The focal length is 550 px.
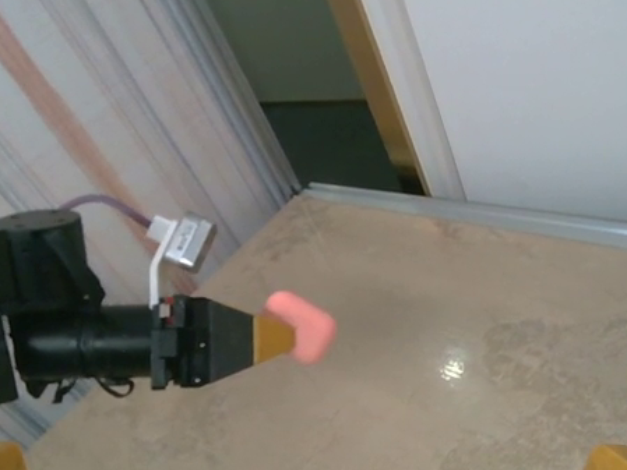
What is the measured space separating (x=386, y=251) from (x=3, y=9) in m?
0.561

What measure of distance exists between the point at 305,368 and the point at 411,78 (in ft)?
1.335

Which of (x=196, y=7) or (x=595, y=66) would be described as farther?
(x=196, y=7)

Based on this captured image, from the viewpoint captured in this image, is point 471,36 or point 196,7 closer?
point 471,36

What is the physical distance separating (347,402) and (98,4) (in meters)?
0.611

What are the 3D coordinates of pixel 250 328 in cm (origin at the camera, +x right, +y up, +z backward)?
(-4.5, -6.8, -39.3)

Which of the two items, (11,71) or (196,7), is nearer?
(11,71)

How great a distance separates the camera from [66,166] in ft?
2.468

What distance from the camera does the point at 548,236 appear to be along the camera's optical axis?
2.011 ft

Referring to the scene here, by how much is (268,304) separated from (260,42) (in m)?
3.310

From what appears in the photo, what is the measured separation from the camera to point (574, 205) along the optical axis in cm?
70.1

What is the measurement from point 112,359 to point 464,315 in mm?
357

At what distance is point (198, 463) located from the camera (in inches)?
22.04

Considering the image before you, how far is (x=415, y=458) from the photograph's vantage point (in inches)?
18.36

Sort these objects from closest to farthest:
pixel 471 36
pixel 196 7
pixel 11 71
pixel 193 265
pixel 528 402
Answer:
pixel 193 265 < pixel 528 402 < pixel 471 36 < pixel 11 71 < pixel 196 7

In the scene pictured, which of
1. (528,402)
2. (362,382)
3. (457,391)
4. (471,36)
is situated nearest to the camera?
(528,402)

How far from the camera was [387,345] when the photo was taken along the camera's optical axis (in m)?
0.584

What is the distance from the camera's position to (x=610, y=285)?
526 millimetres

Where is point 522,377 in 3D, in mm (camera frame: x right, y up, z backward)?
(187, -127, -486)

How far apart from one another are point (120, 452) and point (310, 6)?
278.8cm

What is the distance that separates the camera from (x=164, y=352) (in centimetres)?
37.1

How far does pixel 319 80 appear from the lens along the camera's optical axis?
11.031 feet

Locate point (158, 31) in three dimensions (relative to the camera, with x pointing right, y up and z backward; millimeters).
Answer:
(-224, 293, -805)
